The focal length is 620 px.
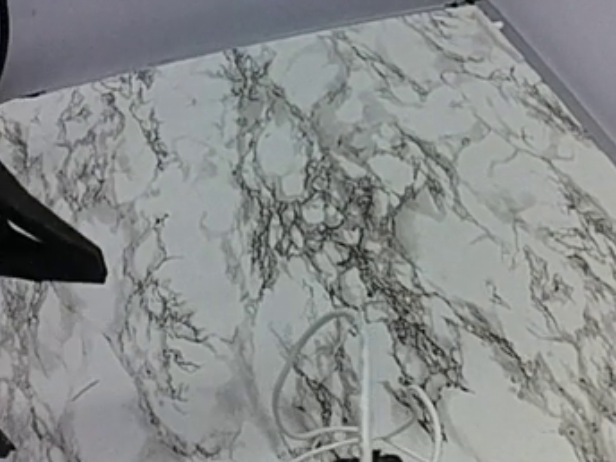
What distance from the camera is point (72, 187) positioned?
632 mm

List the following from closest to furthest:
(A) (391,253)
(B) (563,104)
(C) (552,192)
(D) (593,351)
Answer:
(D) (593,351) < (A) (391,253) < (C) (552,192) < (B) (563,104)

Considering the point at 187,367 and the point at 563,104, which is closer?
the point at 187,367

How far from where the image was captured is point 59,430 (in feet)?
1.541

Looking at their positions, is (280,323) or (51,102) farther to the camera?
(51,102)

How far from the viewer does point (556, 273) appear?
0.548 m

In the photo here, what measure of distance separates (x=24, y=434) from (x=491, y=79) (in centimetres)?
64.0

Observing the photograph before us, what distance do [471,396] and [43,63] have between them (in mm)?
677

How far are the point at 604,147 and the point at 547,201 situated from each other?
124 mm

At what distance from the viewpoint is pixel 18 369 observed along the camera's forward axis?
0.502 meters

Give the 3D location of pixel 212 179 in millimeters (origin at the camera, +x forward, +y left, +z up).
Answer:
(632, 99, 52)

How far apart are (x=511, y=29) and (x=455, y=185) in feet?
1.029

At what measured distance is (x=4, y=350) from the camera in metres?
0.513

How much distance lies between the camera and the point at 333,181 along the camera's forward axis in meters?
0.625

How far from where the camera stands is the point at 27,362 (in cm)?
50.7

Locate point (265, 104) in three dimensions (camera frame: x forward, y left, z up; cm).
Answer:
(70.1, 4.9, 14.5)

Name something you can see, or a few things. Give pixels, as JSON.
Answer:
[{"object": "white cable", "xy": [364, 391]}]

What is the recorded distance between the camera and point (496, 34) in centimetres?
78.2
